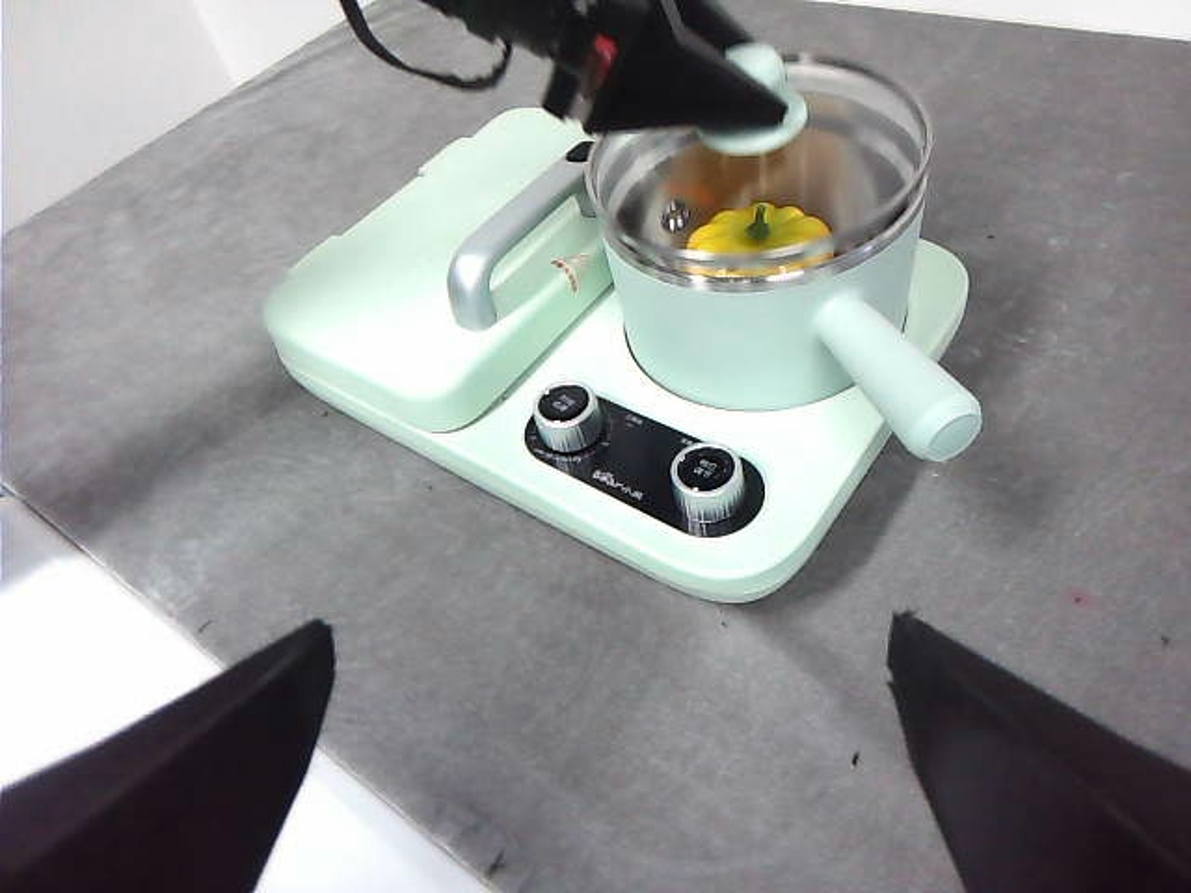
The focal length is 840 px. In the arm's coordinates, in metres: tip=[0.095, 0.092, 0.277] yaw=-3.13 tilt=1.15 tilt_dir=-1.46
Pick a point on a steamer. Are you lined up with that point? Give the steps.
Steamer: at (763, 317)
Going straight down, the gripper lands: below the picture
Offset right in the picture ≈ 0.041 m
Offset up in the picture ≈ 0.238 m
Picture right, in the arm's axes = (cos(yaw), sin(yaw)) = (cos(-3.13), sin(-3.13)) = (-1.000, -0.012)
Picture up, in the arm's axes = (-sin(yaw), cos(yaw)) = (0.012, -1.000)
Move = offset right × picture right + offset up × picture up = 0.041 × (-1.000, -0.012) + 0.238 × (0.012, -1.000) = (-0.038, -0.238) m
Target = tip + move = (0.095, 0.092) + (-0.038, -0.238) = (0.057, -0.146) m
Distance to move = √((-0.038)² + (-0.238)²) = 0.241 m
Lined up (within 0.02 m)? 0.241 ≥ 0.02, so no
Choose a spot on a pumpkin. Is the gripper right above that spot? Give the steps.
Pumpkin: at (756, 235)
Going straight down, the gripper lands: below the picture
Offset right in the picture ≈ 0.046 m
Offset up in the picture ≈ 0.308 m
Picture right, in the arm's axes = (cos(yaw), sin(yaw)) = (cos(-3.13), sin(-3.13)) = (-1.000, -0.012)
Picture up, in the arm's axes = (-sin(yaw), cos(yaw)) = (0.012, -1.000)
Move = offset right × picture right + offset up × picture up = 0.046 × (-1.000, -0.012) + 0.308 × (0.012, -1.000) = (-0.042, -0.309) m
Target = tip + move = (0.095, 0.092) + (-0.042, -0.309) = (0.053, -0.217) m
Distance to move = √((-0.042)² + (-0.309)²) = 0.312 m
Lined up (within 0.02 m)? 0.312 ≥ 0.02, so no
